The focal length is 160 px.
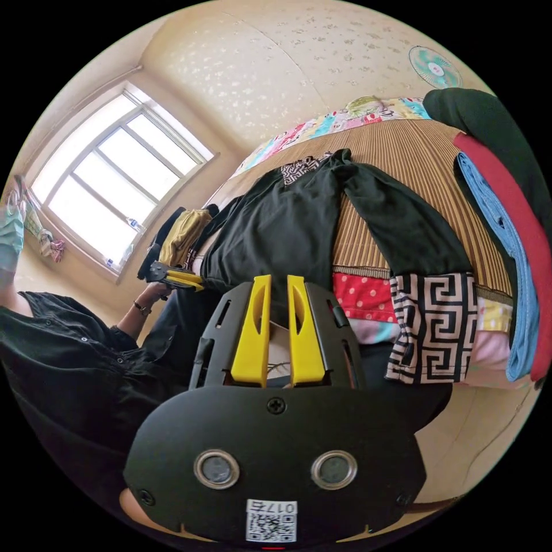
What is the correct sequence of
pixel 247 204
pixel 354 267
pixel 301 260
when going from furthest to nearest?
pixel 247 204 > pixel 301 260 > pixel 354 267

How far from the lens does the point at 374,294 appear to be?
0.639 feet

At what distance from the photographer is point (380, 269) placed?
19.4cm

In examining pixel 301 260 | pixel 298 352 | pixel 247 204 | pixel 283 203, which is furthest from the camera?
pixel 247 204

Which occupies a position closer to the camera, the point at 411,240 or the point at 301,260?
the point at 411,240

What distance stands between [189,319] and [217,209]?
1.964 feet

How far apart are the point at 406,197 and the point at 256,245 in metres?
0.34

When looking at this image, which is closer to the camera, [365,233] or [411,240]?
[411,240]

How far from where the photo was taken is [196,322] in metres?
0.54

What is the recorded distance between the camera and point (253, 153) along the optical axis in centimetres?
150.1

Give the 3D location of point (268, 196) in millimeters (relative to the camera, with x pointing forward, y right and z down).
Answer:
(504, -25, -288)

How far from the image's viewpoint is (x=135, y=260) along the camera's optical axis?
1.35 meters

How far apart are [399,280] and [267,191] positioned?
0.52 m

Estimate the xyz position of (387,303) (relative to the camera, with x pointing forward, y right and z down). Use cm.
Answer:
(18.2, 14.6, 2.9)

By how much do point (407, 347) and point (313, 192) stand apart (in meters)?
0.39

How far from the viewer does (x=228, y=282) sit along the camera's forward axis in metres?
0.43

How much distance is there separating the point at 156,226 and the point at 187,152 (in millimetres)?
1148

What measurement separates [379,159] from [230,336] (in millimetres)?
535

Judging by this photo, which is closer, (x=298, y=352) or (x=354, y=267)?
(x=298, y=352)

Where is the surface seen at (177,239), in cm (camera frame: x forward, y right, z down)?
(65.9, -45.8, -19.6)

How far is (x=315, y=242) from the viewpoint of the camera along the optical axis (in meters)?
0.28

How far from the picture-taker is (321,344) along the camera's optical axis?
70mm

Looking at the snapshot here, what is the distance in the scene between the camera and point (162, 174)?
1.43 meters
